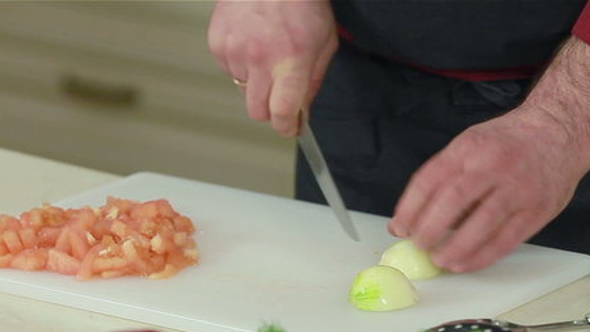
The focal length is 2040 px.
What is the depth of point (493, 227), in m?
1.486
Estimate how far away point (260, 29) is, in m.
1.653
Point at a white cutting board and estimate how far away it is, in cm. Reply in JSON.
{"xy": [266, 273], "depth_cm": 149.1}
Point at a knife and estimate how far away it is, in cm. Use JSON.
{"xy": [324, 177], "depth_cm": 158.2}
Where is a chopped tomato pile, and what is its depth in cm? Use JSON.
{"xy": [92, 239], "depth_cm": 149.4}
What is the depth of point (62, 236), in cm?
148.9
